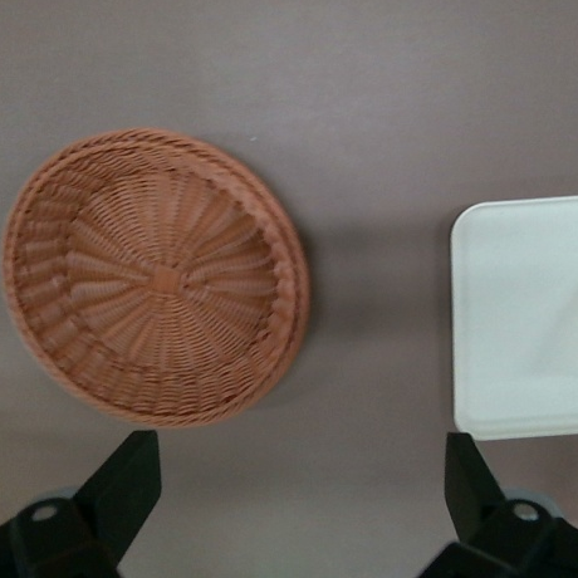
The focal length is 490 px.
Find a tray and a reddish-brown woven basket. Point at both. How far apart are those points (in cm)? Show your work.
Tray: at (528, 258), depth ≈ 49.8 cm
Reddish-brown woven basket: at (156, 275), depth ≈ 49.4 cm
Offset across the image ≈ 38.0 cm
Depth offset = 49.8 - 49.4 = 0.4 cm
Total distance = √(offset across the image² + depth offset²) = √(38.0² + 0.4²) = 38.0 cm
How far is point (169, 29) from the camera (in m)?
0.447
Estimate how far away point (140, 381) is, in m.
0.519
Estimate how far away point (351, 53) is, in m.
0.450
